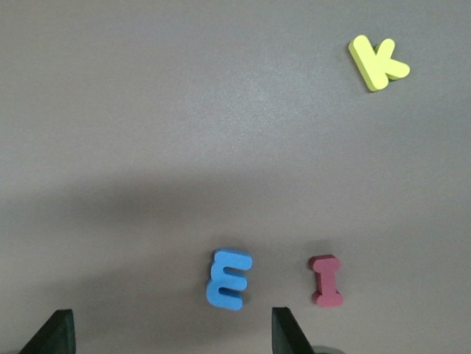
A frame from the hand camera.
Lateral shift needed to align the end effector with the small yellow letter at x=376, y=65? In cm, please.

right: 11.6

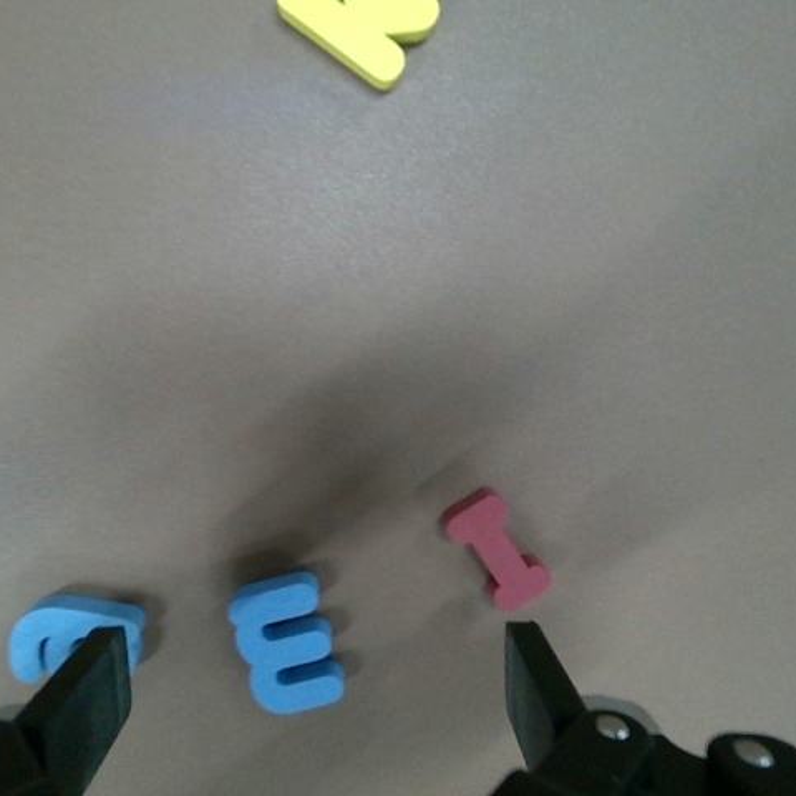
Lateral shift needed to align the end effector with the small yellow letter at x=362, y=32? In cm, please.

right: 1.1

